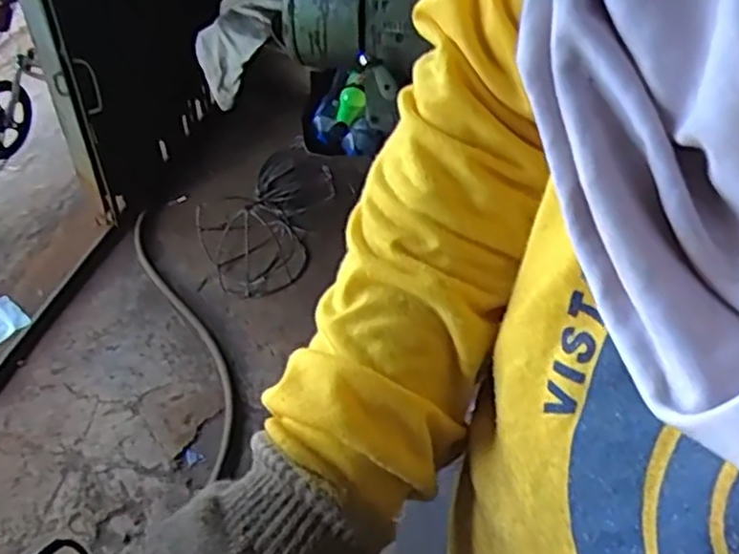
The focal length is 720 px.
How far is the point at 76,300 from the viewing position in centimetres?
162.5

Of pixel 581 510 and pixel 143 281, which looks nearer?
pixel 581 510

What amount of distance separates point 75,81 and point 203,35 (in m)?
0.289

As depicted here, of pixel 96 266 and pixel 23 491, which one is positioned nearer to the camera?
pixel 23 491

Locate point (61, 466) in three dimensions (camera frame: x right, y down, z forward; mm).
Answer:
(-577, 356, 1326)

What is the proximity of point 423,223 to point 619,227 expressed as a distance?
138 mm

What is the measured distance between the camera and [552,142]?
18.9 cm

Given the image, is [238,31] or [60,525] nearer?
[60,525]

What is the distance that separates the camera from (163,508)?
1.289 m

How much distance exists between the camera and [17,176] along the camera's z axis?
197.4cm

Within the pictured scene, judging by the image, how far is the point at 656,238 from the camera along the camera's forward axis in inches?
6.85

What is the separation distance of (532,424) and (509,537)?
0.040m

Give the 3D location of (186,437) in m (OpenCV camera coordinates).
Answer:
(-0.358, 0.316, 1.400)

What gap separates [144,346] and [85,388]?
15.1cm

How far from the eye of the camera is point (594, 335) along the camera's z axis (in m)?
0.241

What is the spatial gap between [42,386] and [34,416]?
7.6 centimetres

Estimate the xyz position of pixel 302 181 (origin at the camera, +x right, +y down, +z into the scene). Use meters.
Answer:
(-0.172, -0.244, 1.844)

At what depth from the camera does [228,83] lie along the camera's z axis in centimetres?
168.9

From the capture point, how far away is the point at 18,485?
129.0 centimetres

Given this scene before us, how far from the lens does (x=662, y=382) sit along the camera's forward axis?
0.166 m

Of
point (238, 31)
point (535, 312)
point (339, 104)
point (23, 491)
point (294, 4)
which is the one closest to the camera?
point (535, 312)

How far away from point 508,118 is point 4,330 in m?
1.534

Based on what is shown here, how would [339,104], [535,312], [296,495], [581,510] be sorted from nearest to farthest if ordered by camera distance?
[581,510] → [535,312] → [296,495] → [339,104]
